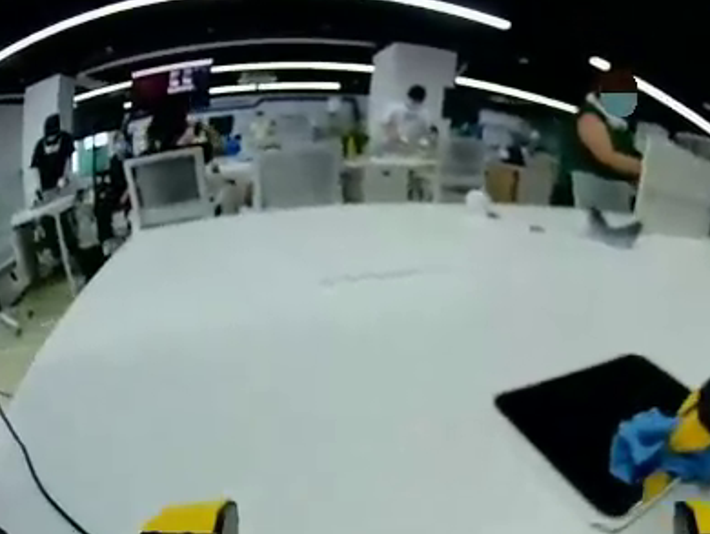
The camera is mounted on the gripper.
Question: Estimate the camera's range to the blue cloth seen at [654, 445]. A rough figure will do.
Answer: 0.2 metres

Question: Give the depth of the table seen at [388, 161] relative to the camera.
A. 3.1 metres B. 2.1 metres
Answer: A

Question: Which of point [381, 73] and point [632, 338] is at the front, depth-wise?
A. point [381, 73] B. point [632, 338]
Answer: B

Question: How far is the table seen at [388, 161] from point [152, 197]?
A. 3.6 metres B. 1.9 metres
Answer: B

